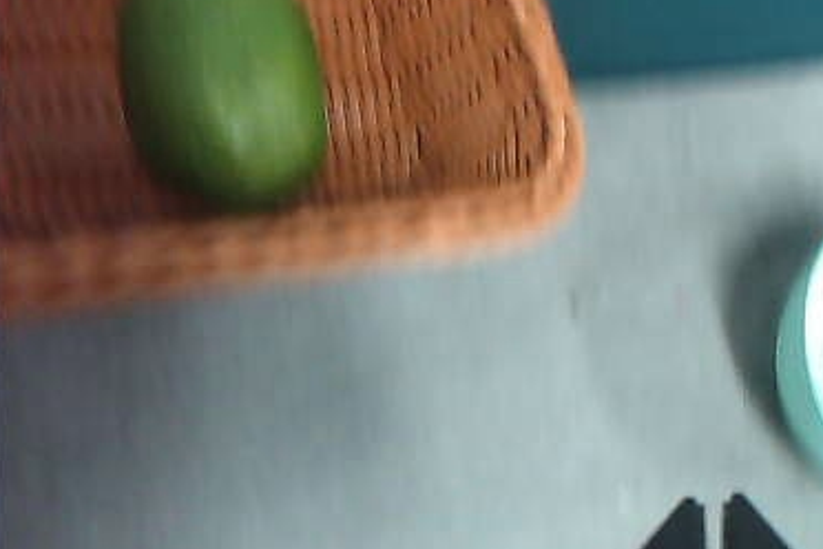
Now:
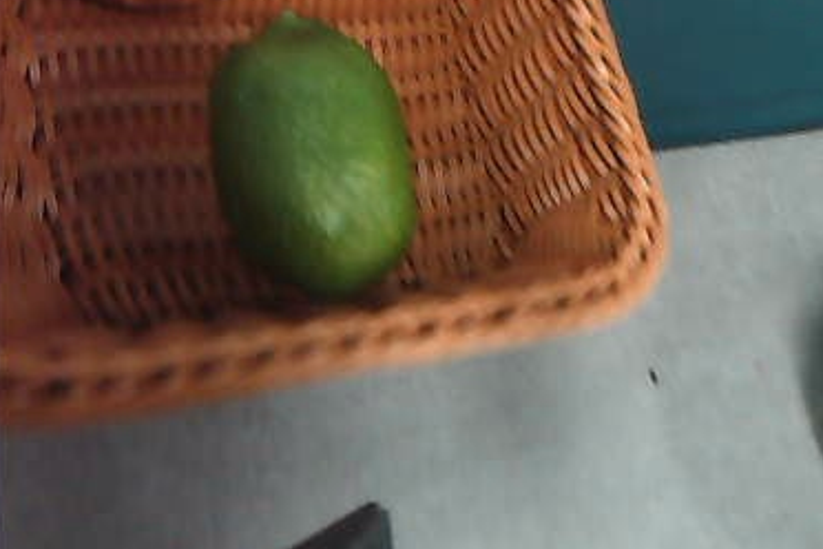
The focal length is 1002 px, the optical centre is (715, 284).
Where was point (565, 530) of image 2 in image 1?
[483, 446]
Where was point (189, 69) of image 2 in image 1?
[108, 0]
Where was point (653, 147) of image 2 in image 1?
[573, 77]
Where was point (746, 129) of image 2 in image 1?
[666, 74]
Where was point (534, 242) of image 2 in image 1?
[451, 170]
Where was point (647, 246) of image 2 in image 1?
[557, 166]
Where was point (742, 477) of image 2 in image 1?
[659, 400]
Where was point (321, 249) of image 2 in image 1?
[228, 159]
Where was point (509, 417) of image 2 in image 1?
[429, 339]
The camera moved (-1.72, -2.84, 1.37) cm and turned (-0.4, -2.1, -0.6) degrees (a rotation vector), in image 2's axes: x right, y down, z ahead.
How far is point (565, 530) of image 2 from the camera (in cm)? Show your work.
In image 1: (483, 446)
Lens distortion: small
Corrected for the turn = (483, 446) rotated by (0.4, 2.1, 0.6) degrees = (520, 435)
Shift in y = 435 - 530 = -95 px
Pixels from centre = 435 - 284 = 151 px
Depth = (focal length · move down - pixels from centre · move ahead) / shift = (1002 · (-2.84) - 151 · 1.37) / (-95) = (-2845.68 - 206.87) / (-95) = -3052.55 / (-95) = 32.1 cm
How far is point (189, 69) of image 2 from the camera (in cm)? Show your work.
In image 1: (108, 0)
Lens distortion: small
Corrected for the turn = (108, 0) rotated by (0.4, 2.1, 0.6) degrees = (159, -8)
Shift in y = -8 - 69 = -77 px
Pixels from centre = -8 - 284 = -292 px
Depth = (focal length · move down - pixels from centre · move ahead) / shift = (1002 · (-2.84) - (-292) · 1.37) / (-77) = (-2845.68 - (-400.04)) / (-77) = -2445.64 / (-77) = 31.8 cm
